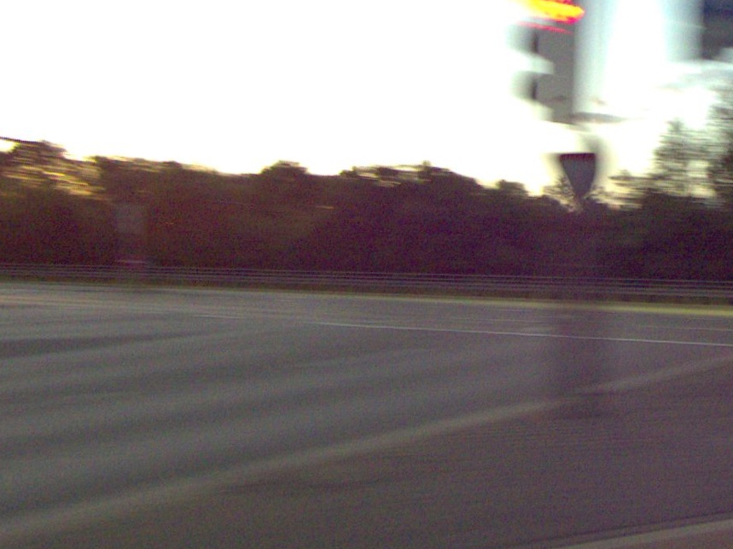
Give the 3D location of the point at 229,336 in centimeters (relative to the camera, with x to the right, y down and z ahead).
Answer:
(-268, 121, 1809)

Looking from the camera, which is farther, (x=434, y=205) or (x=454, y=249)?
(x=434, y=205)

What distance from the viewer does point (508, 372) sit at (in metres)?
11.4

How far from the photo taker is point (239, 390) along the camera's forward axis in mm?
10294

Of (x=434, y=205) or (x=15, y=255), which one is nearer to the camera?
(x=434, y=205)

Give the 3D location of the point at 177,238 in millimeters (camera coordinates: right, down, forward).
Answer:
(-12949, -2501, 64408)

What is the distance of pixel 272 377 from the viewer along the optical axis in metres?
11.5

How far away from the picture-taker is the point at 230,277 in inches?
2092

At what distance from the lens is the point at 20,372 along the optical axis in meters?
12.7

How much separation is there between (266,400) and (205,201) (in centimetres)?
5682

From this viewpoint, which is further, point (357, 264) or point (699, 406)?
point (357, 264)

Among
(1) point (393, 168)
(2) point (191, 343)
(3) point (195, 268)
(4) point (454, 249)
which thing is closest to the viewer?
(2) point (191, 343)

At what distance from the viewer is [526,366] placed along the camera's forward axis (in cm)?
1221

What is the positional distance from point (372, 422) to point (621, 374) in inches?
184

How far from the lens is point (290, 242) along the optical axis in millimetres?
56671

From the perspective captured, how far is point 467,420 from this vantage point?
7.91 meters

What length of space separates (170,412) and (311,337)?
8894mm

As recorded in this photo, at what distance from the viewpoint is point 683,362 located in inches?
487

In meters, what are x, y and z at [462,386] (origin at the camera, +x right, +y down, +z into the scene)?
(1.18, 1.31, 10.23)

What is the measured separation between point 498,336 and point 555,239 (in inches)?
1185

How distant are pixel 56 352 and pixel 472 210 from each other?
3688 cm

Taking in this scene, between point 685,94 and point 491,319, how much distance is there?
16.9 m

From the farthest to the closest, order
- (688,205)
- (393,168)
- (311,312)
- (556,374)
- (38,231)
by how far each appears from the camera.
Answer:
(38,231) → (393,168) → (688,205) → (311,312) → (556,374)
